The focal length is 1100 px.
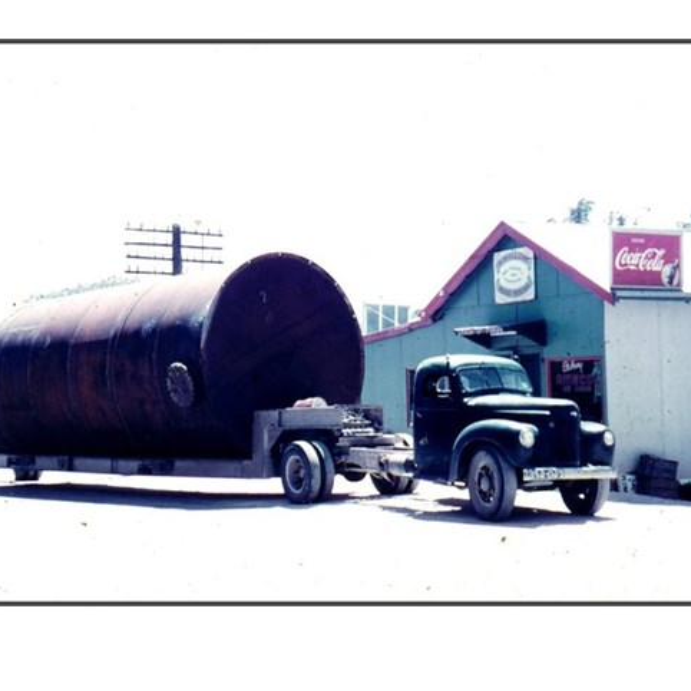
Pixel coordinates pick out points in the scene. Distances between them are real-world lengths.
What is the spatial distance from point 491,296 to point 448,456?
9891mm

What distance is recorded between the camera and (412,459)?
1583cm

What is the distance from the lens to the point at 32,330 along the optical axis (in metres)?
19.8

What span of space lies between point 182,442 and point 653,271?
30.1ft

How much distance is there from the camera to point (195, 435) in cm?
1641

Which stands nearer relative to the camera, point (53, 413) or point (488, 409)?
point (488, 409)

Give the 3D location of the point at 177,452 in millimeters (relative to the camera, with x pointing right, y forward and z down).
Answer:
(-2599, 16943, 1647)

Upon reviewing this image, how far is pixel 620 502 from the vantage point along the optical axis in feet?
57.7

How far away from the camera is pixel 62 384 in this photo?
61.1ft

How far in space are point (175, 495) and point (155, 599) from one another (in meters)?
9.35

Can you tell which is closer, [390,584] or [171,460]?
[390,584]

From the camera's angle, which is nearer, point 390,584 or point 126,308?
point 390,584

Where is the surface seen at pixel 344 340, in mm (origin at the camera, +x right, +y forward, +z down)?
(-12, 18551, -85)

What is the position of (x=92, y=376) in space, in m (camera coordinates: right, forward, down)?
(-4.14, 17.93, 0.50)

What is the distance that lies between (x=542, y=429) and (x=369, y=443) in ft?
10.5

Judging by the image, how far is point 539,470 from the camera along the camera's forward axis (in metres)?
13.7

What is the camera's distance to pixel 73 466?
1872 cm

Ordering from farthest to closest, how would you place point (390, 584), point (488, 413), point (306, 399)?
point (306, 399), point (488, 413), point (390, 584)

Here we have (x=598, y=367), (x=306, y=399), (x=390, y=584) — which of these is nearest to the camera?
(x=390, y=584)

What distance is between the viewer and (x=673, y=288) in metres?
20.3

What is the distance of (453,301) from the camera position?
2571 centimetres

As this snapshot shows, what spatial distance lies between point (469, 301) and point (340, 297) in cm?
739

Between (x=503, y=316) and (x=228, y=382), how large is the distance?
9.14 m
